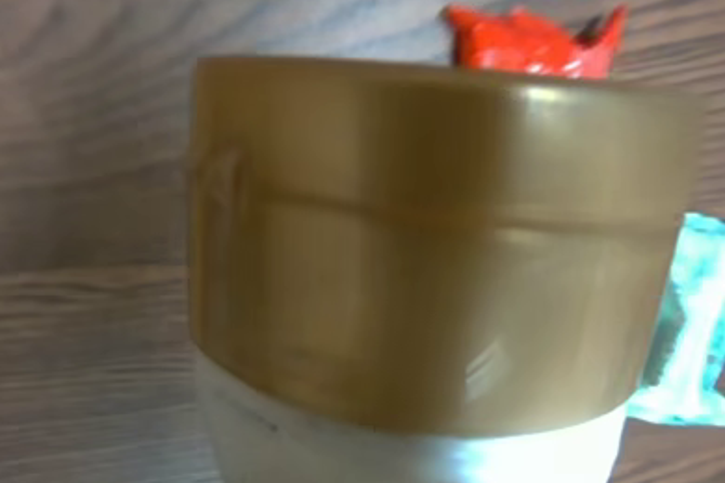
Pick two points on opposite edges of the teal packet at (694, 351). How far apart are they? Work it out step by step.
Physical span ≈ 12.0 cm
Edge pixels: (683, 424), (715, 220)
Span in pixels = √((715 - 683)² + (424 - 220)²) = 206 px
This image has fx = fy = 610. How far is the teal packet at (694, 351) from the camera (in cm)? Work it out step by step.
Distance = focal length × physical span / span in pixels = 610 × 12.0 / 206 = 35.5 cm
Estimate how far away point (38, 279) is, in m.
0.296
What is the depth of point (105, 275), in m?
0.302
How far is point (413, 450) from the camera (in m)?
0.066
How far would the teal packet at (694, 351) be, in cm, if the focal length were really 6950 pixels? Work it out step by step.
Distance = focal length × physical span / span in pixels = 6950 × 12.0 / 206 = 404.9 cm
